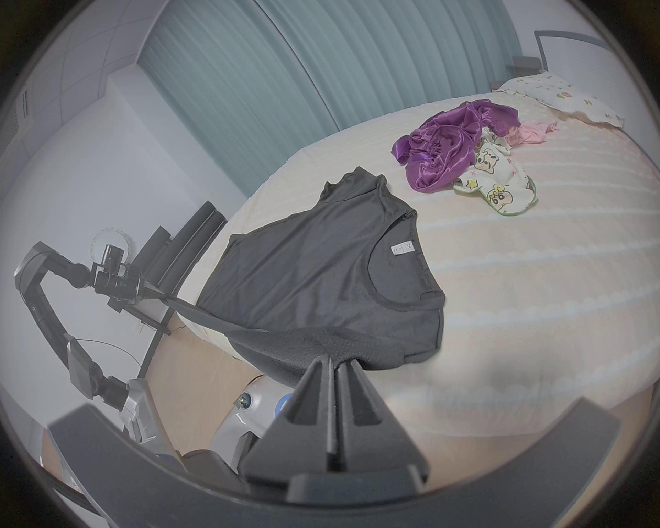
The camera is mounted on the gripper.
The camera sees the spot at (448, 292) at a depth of 7.3 in.
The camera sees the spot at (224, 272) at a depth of 18.8 in.
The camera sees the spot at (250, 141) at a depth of 66.3 in.
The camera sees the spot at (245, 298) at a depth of 13.8 in.
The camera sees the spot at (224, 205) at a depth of 86.5 in.
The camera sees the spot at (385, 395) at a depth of 6.1 in.
